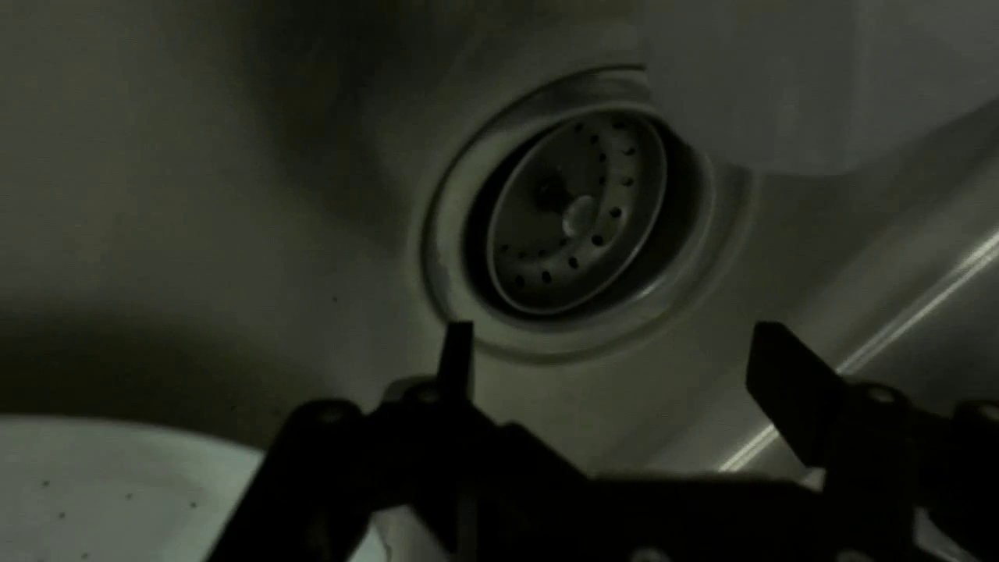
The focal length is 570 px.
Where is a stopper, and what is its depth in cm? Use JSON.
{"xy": [578, 217], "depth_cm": 18.6}
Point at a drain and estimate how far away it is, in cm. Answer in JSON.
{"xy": [555, 336], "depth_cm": 21.7}
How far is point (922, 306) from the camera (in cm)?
22.3
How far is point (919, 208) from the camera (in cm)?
22.6
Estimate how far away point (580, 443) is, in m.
0.271
